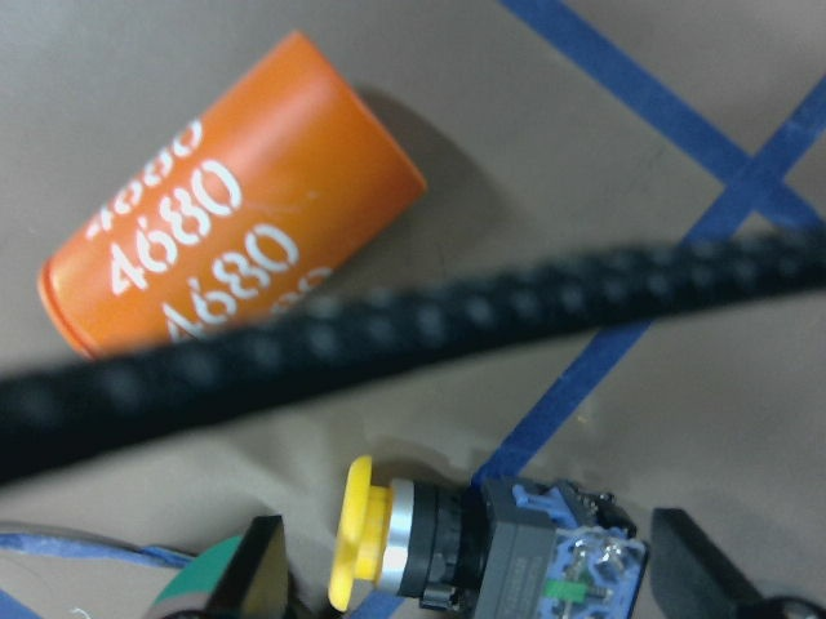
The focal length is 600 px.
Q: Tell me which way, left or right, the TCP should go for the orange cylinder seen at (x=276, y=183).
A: left
